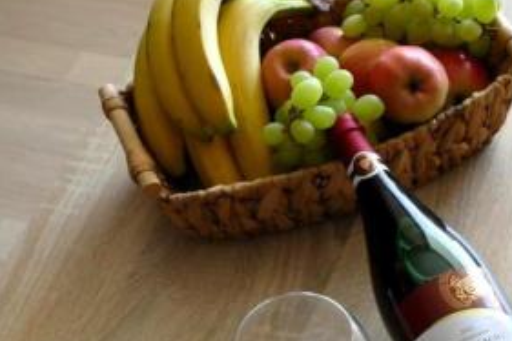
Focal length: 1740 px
camera to the surface at [130, 104] distance pls
Report lengths in meters.
=> Estimated at 1.45m.
Give the depth of the wicker basket @ [327, 177] relative to the camera. Report lengths in meters.
=> I'd estimate 1.37m.
Which is the more distant of the wine bottle and the bunch of green grapes @ [425, 6]?
=> I'd go with the bunch of green grapes.
Report the depth value at the banana @ [204, 24]. Report lengths in meters.
=> It's about 1.40m away.
